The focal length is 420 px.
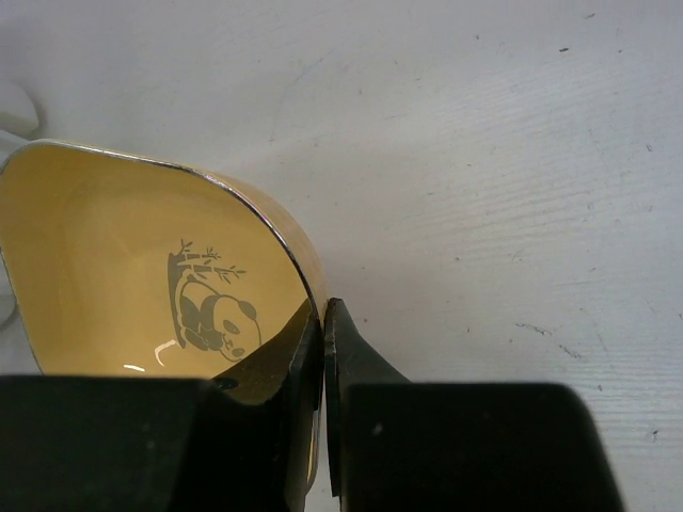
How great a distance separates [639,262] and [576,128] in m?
0.081

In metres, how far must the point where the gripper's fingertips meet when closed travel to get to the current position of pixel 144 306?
0.097

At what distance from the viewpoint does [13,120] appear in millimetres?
421

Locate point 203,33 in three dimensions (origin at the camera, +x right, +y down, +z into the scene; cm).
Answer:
(-12.0, -19.9, 35.9)

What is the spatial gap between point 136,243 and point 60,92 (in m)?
0.376

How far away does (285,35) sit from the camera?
322 millimetres

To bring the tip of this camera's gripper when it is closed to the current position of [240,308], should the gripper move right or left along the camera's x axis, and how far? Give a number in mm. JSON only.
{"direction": "left", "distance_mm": 36}

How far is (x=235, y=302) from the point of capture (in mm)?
176

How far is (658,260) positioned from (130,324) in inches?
10.48

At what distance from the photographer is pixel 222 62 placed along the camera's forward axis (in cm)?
34.8

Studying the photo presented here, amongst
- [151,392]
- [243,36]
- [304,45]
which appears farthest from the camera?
[243,36]

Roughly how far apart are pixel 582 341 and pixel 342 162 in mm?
186

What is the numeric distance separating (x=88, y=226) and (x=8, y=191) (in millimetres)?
32

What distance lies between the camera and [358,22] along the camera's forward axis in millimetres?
296

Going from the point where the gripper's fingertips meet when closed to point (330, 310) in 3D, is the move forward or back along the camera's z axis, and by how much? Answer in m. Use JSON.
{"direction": "back", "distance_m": 0.022}

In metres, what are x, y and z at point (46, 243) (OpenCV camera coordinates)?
(-0.123, -0.008, 0.172)

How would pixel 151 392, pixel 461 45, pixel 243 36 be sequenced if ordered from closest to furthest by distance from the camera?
pixel 151 392, pixel 461 45, pixel 243 36

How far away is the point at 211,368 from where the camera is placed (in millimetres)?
193

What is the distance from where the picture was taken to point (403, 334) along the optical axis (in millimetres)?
267

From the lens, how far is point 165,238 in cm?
17.7

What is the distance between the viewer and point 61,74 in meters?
0.443

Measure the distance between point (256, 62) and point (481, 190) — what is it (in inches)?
8.20

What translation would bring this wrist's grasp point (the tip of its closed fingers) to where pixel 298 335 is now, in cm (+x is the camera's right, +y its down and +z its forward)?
(-0.4, 0.2, -4.5)

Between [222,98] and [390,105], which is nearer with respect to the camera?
[390,105]

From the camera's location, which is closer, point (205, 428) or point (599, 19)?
point (205, 428)

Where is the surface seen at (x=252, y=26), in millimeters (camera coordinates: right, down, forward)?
(-73, -192, 337)
